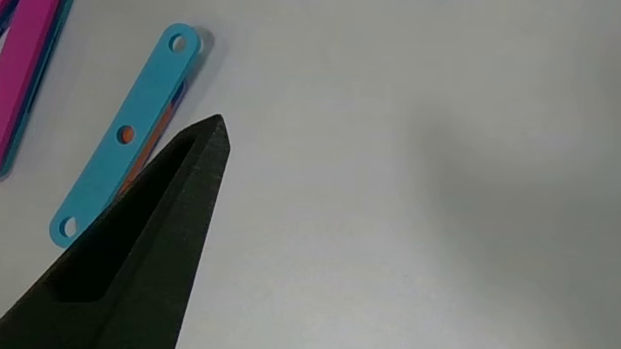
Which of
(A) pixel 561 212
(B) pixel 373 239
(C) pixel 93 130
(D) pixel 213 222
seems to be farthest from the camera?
(C) pixel 93 130

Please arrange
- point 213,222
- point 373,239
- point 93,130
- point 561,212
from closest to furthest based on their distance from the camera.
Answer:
point 561,212 → point 373,239 → point 213,222 → point 93,130

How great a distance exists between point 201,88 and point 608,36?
0.628 ft

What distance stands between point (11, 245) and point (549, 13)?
0.929 ft

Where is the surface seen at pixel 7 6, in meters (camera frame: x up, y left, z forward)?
(0.089, 0.157, 0.323)

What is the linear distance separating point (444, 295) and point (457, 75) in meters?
0.097

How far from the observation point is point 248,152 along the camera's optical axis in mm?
274

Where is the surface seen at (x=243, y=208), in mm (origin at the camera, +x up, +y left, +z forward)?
(-16, 30, 271)

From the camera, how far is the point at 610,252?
21.6cm

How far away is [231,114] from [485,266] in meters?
0.138

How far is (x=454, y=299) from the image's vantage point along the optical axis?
234 mm

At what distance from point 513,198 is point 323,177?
3.35 inches

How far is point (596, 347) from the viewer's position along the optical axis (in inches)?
8.38

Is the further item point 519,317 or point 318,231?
point 318,231

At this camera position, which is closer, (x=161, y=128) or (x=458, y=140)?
(x=458, y=140)

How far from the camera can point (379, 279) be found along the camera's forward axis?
245mm

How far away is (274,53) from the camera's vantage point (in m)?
0.277

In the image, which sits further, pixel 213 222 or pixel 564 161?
pixel 213 222

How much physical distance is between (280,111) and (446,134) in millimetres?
79

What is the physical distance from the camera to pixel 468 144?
24.1cm

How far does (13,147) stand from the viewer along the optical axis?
0.317 metres

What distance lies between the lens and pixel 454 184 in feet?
0.788

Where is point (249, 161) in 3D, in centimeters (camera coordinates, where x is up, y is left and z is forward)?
(0.7, 2.7, 27.3)
